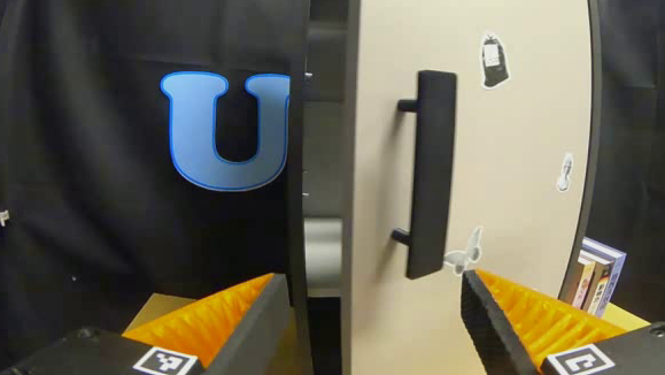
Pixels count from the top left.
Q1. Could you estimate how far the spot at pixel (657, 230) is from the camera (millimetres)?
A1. about 855 mm

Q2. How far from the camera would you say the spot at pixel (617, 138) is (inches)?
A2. about 38.9 in

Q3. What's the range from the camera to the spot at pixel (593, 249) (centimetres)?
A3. about 65.3 cm

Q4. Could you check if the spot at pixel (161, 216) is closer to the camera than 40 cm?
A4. nope

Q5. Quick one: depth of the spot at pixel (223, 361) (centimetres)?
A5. about 9.3 cm

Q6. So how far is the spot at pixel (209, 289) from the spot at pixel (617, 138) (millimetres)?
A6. about 1384 mm

